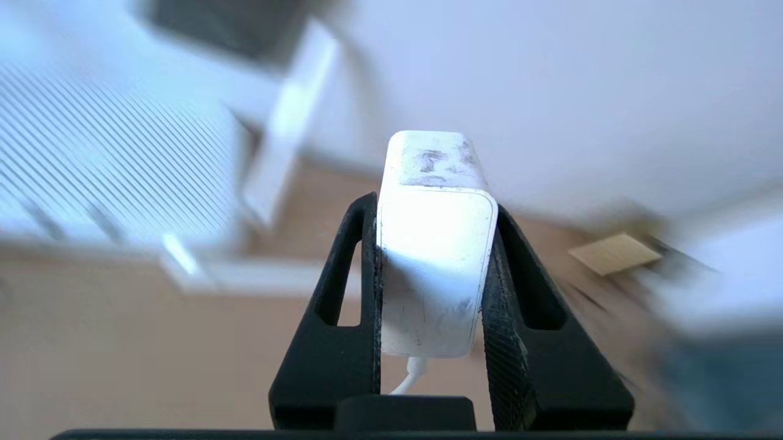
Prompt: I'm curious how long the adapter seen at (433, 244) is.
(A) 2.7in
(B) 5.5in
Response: (A)

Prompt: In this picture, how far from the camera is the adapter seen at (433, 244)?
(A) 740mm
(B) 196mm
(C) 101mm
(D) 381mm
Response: (C)

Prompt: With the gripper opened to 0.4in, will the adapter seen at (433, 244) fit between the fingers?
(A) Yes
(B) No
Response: (B)

